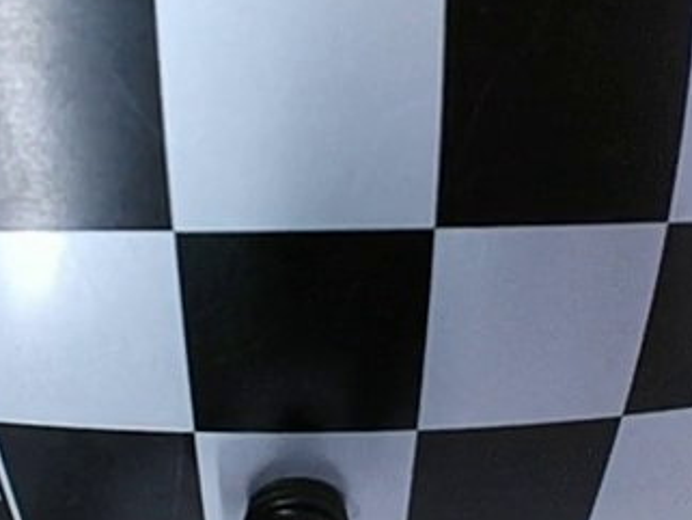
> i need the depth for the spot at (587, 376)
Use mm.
100
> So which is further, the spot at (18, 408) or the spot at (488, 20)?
spot at (18, 408)
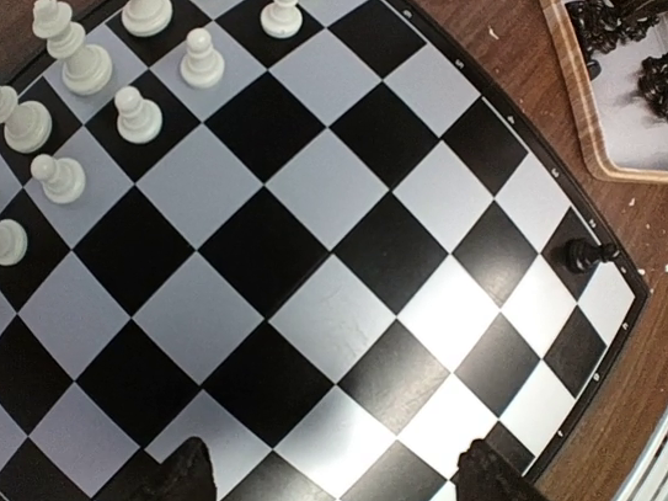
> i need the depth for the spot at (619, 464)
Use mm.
184
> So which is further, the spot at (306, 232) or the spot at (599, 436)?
spot at (599, 436)
